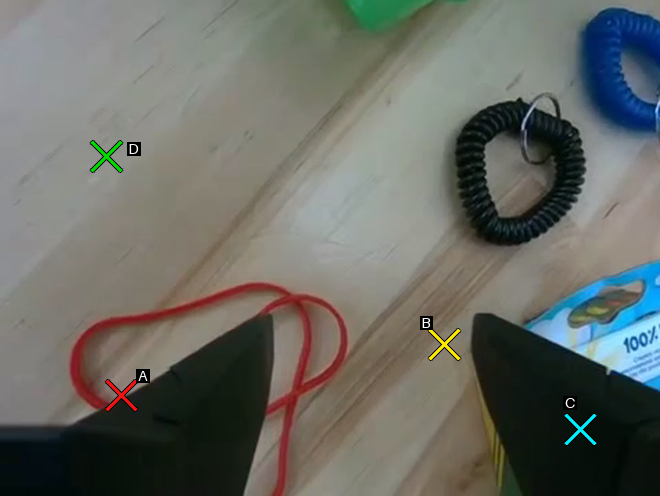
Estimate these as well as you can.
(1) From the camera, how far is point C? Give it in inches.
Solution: 2.7
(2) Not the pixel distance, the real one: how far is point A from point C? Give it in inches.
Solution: 4.6
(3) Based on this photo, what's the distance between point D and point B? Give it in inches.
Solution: 4.8
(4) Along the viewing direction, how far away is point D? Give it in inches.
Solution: 4.9
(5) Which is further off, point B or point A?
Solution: point B
